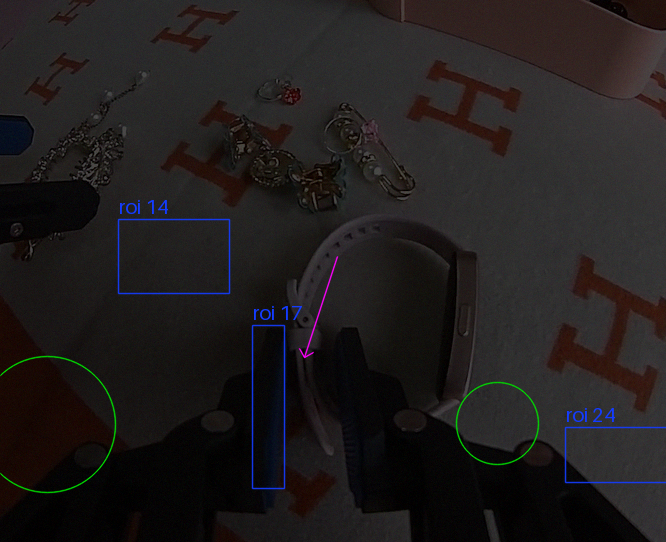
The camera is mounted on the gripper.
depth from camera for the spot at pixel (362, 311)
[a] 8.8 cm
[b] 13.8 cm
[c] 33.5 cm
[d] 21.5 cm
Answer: b
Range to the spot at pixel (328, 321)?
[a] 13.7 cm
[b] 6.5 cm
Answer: a
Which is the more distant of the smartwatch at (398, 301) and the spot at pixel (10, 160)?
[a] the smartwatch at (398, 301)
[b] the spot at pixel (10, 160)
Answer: b
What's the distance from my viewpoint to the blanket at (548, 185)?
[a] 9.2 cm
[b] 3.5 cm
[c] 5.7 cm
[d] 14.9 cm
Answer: d
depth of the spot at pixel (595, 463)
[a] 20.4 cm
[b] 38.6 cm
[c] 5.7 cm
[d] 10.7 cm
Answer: d
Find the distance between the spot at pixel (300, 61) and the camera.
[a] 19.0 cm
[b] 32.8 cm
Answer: a
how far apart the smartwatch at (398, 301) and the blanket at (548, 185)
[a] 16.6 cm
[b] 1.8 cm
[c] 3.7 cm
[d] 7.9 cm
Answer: d
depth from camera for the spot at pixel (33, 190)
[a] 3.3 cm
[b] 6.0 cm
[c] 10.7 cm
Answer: c
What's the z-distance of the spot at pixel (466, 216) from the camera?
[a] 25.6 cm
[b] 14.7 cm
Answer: b
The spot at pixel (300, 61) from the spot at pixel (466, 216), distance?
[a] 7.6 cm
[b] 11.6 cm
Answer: b
